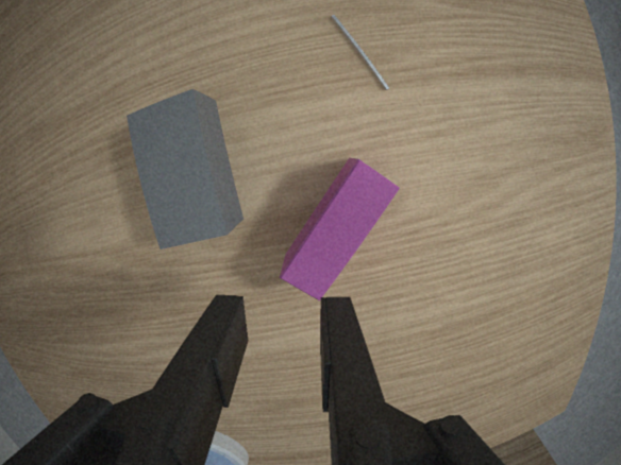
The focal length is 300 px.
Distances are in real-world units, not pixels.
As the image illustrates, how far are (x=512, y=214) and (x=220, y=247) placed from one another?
209 mm

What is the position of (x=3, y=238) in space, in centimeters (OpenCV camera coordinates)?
(-32.6, 1.0, 19.4)

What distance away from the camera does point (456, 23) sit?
5.82 inches

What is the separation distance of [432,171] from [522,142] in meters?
0.079

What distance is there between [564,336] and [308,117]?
0.321 metres

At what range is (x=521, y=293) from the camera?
0.199m

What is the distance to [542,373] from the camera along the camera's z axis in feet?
0.744

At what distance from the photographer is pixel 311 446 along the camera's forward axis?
0.247 m

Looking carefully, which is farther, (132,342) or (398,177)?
(132,342)

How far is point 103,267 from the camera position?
19.7cm

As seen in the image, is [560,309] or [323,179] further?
[560,309]

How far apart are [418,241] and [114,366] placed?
0.295m

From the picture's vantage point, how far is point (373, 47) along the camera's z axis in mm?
155

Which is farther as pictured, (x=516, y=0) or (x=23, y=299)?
(x=23, y=299)

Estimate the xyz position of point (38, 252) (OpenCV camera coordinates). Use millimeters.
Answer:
(-256, 21, 196)

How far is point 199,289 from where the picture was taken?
0.199 metres

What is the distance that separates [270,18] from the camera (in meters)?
0.151
